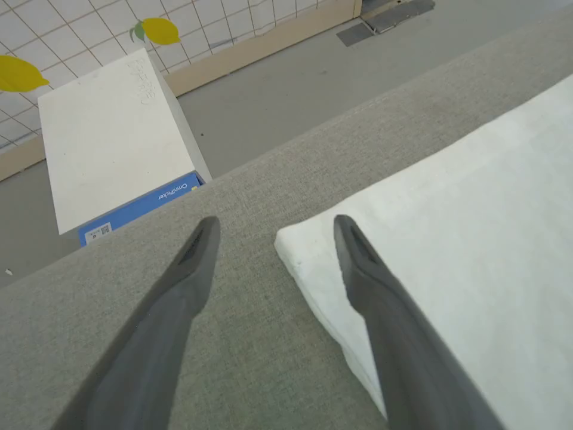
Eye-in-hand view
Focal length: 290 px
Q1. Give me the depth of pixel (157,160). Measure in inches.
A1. 17.1 in or so.

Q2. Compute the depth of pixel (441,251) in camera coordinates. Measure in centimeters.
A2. I'd estimate 14.9 cm.

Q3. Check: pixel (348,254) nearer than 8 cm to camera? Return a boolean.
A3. false

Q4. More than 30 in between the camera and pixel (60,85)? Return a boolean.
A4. false

